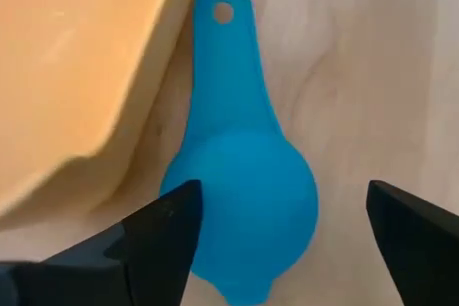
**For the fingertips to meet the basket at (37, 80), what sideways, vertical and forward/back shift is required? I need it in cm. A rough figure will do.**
Left: 11 centimeters, up: 3 centimeters, forward: 5 centimeters.

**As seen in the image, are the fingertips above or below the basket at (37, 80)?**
Below.

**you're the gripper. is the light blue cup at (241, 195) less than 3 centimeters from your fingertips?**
Yes.

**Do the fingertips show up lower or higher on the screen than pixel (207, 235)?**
Higher.

